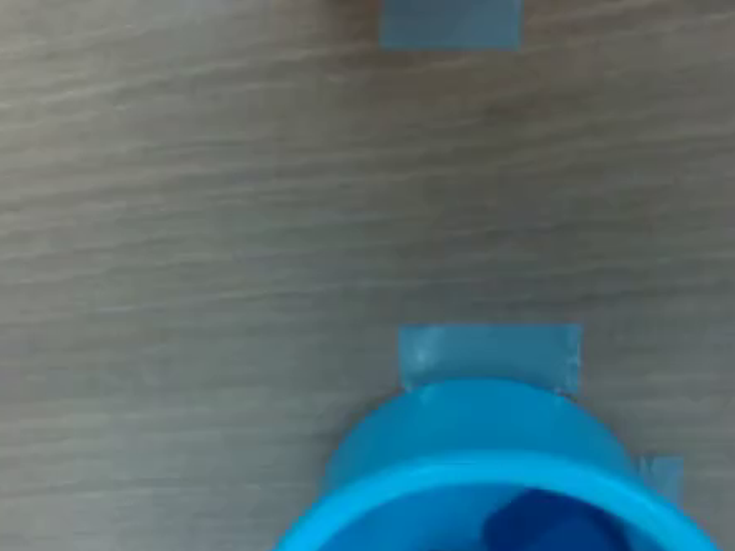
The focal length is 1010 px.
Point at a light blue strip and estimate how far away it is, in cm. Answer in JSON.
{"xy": [530, 354], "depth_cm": 25.4}
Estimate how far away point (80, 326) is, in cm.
27.1
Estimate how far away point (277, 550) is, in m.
0.205
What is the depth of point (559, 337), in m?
0.251
